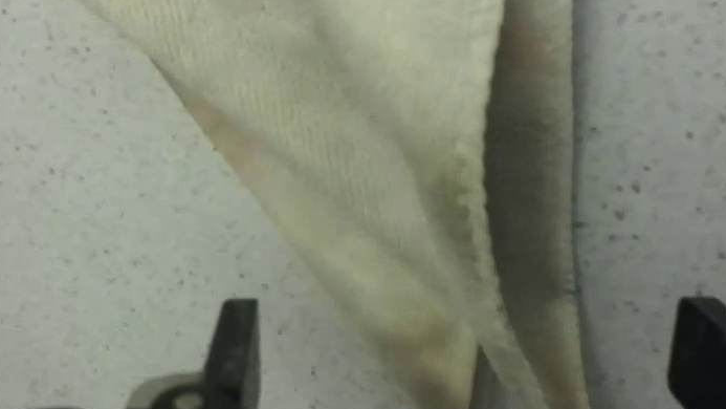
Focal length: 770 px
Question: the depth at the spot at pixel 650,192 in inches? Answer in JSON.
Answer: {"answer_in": 7.5}

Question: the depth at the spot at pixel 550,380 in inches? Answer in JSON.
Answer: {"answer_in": 8.0}

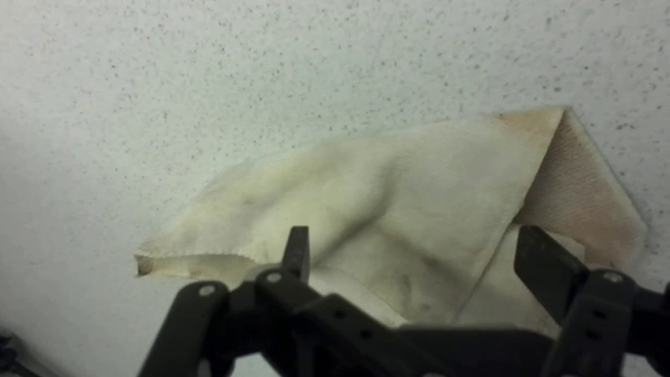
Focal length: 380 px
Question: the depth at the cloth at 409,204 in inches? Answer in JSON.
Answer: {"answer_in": 8.3}

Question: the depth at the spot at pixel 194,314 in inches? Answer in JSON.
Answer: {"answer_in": 3.9}

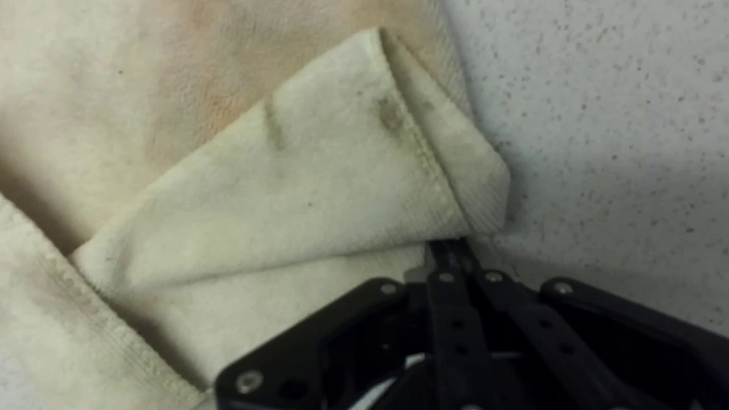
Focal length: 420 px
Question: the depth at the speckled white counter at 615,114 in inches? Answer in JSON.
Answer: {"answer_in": 5.9}

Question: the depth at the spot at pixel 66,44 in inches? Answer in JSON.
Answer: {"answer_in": 6.4}

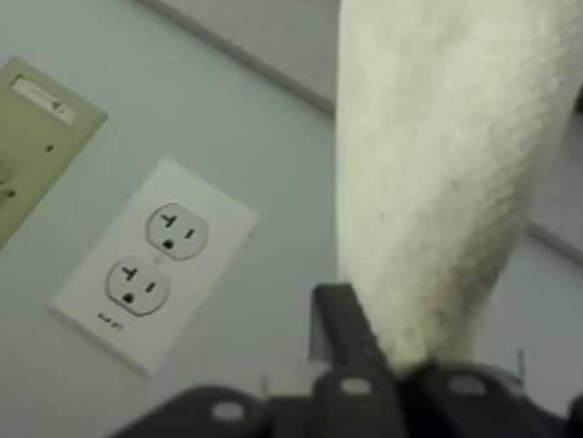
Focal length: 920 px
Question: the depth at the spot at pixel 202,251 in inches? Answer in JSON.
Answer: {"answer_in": 19.9}

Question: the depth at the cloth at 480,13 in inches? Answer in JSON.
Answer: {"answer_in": 5.7}

